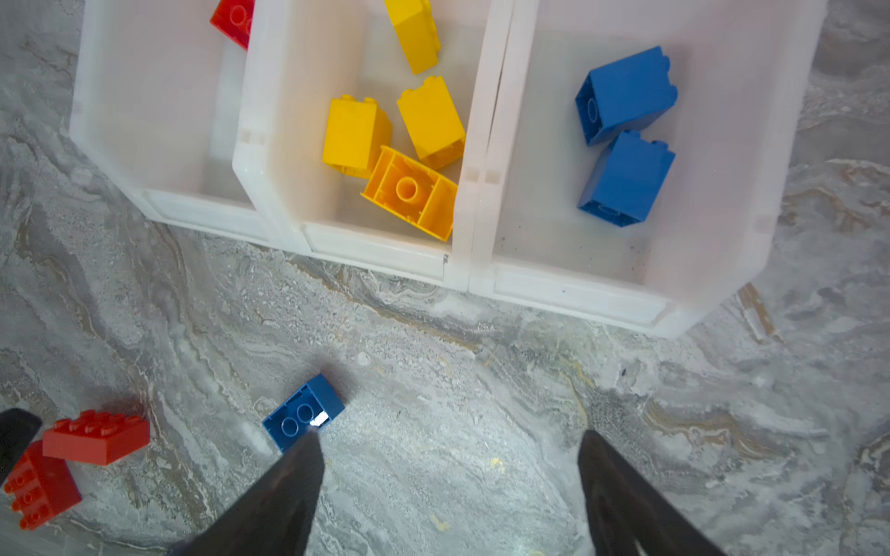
**Question:** Could you check whether the gripper is right or left of the yellow lego seen at <359, 128> in this image?
**Answer:** right

**Question:** Horizontal direction for moving the small blue brick seen at <626, 93> to the yellow lego seen at <359, 128>? (left/right)
**Answer:** left

**Question:** Someone wants to drag the small blue brick seen at <626, 93> to the chunky yellow plastic brick seen at <428, 109>. Do they drag it right or left in the picture?
**Answer:** left

**Question:** Would a 0.06 m forward shift leave the gripper's fingertips short of the yellow lego seen at <359, 128>?
**Answer:** Yes

**Question:** Which way in the image should the gripper move, vertically, to back off from the small blue brick seen at <626, 93>? Reply with up or down.
**Answer:** down

**Question:** To increase the distance from the chunky yellow plastic brick seen at <428, 109>, which vertical direction in the image should the gripper take?
**Answer:** down

